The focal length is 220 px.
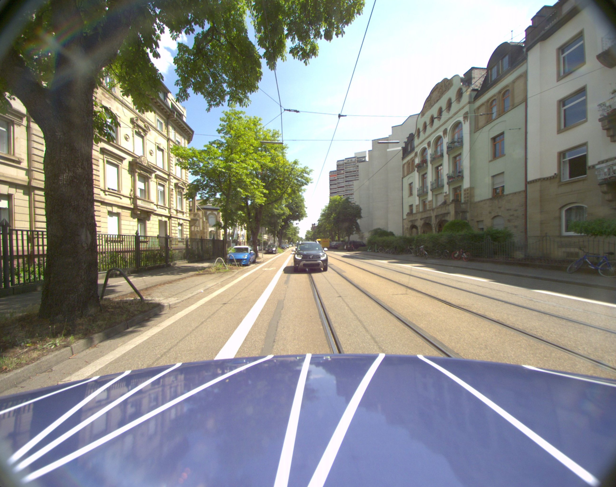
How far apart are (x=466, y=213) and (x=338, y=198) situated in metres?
43.8

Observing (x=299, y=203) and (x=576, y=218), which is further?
(x=299, y=203)

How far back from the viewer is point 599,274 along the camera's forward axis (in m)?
8.18

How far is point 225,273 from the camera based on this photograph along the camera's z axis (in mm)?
11982

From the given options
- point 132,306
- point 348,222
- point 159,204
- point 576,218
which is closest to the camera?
point 132,306

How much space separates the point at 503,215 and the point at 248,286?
21964 mm

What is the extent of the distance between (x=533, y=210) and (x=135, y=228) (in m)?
32.1

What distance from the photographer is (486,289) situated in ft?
24.1

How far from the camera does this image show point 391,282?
8.72m

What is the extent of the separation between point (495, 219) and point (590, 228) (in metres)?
10.9

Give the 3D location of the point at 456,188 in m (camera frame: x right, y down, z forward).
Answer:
(16.61, -6.39, 24.32)

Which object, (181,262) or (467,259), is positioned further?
(181,262)

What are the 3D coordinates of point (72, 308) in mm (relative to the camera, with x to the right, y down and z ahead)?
(-4203, 1100, 3838)

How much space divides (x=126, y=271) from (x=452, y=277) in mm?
15656

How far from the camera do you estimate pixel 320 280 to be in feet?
30.6

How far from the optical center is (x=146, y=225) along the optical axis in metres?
20.5

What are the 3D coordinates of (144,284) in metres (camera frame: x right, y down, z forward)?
(-6.79, 1.58, 8.91)

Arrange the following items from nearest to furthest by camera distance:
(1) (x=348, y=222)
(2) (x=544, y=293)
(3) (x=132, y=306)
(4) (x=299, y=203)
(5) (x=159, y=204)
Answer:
(3) (x=132, y=306) < (2) (x=544, y=293) < (5) (x=159, y=204) < (4) (x=299, y=203) < (1) (x=348, y=222)

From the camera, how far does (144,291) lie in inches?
300

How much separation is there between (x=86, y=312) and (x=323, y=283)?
6.68m

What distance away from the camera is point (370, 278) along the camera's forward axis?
965 centimetres

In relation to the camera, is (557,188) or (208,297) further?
(557,188)

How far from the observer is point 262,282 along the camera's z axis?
31.8ft
